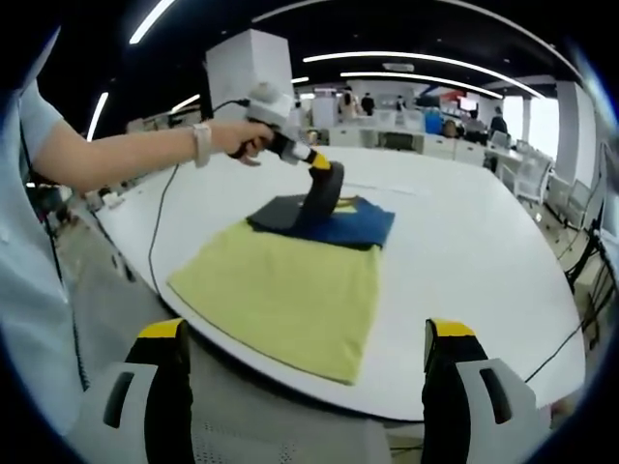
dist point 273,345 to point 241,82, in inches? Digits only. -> 131.1
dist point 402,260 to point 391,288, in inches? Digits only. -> 2.8
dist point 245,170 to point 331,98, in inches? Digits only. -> 75.8
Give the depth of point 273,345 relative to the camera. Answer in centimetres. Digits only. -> 23.0
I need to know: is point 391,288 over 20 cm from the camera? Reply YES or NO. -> YES
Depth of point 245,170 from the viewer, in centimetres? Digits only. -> 93.9
